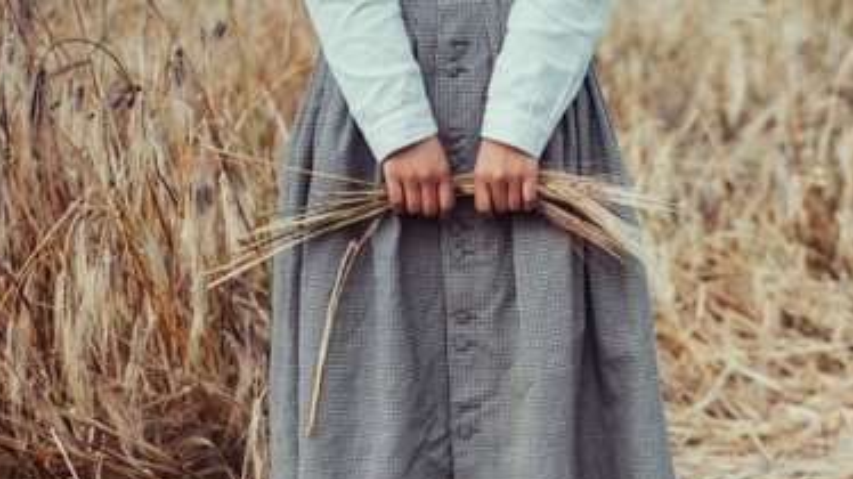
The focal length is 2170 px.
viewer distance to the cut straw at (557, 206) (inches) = 124.3
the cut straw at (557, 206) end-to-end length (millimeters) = 670
